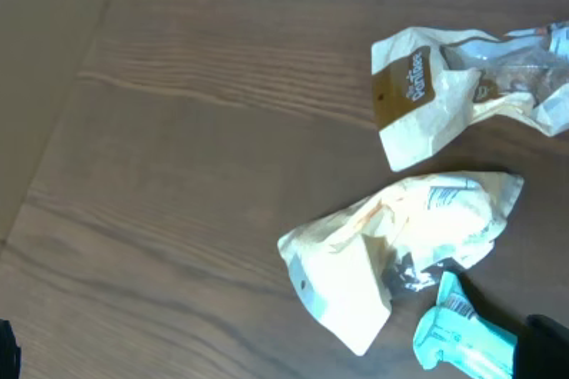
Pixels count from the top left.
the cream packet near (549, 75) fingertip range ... 39.3cm.
